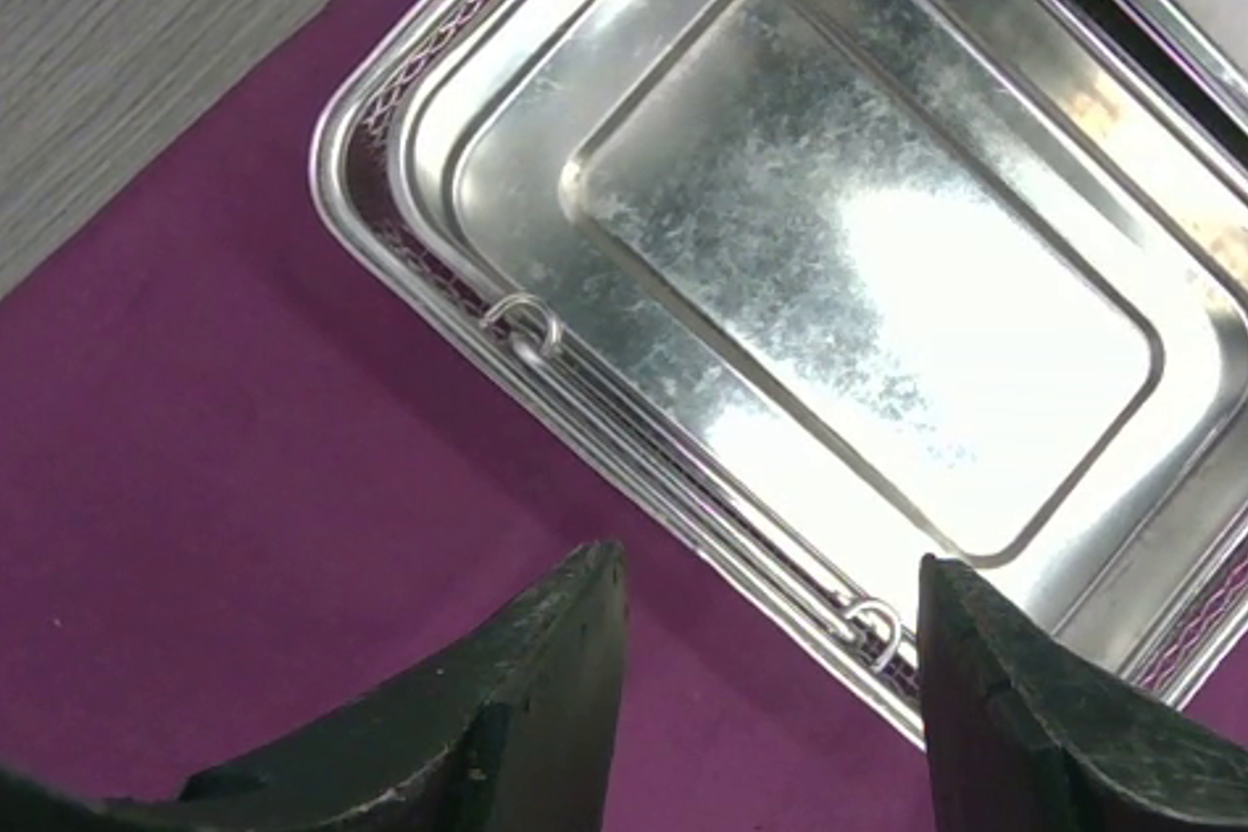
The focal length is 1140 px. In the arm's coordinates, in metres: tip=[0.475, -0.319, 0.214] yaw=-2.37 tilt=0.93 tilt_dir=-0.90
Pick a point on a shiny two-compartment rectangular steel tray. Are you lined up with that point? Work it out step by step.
Shiny two-compartment rectangular steel tray: at (943, 285)
Going straight down, the gripper lands at: (705, 530)
Gap right in the picture ≈ 0.075 m
Gap up in the picture ≈ 0.070 m
Picture right, in the arm's axes = (cos(yaw), sin(yaw)) = (cos(-2.37), sin(-2.37)) = (-0.717, -0.697)
Picture up, in the arm's axes = (-sin(yaw), cos(yaw)) = (0.697, -0.717)
Move = gap right · picture right + gap up · picture up = 0.075 · (-0.717, -0.697) + 0.070 · (0.697, -0.717) = (-0.005, -0.102) m
Goal = tip + move = (0.475, -0.319) + (-0.005, -0.102) = (0.470, -0.421) m
Length of the move = √((-0.005)² + (-0.102)²) = 0.102 m
Lined up (within 0.02 m)? 0.102 ≥ 0.02, so no
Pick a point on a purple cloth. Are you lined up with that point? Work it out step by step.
Purple cloth: at (198, 496)
Going straight down, the gripper lands at: (705, 530)
Gap right in the picture ≈ -0.137 m
Gap up in the picture ≈ 0.007 m
Picture right, in the arm's axes = (cos(yaw), sin(yaw)) = (cos(-2.37), sin(-2.37)) = (-0.717, -0.697)
Picture up, in the arm's axes = (-sin(yaw), cos(yaw)) = (0.697, -0.717)
Move = gap right · picture right + gap up · picture up = -0.137 · (-0.717, -0.697) + 0.007 · (0.697, -0.717) = (0.103, 0.090) m
Goal = tip + move = (0.475, -0.319) + (0.103, 0.090) = (0.578, -0.229) m
Length of the move = √(0.103² + 0.090²) = 0.137 m
Lined up (within 0.02 m)? 0.137 ≥ 0.02, so no
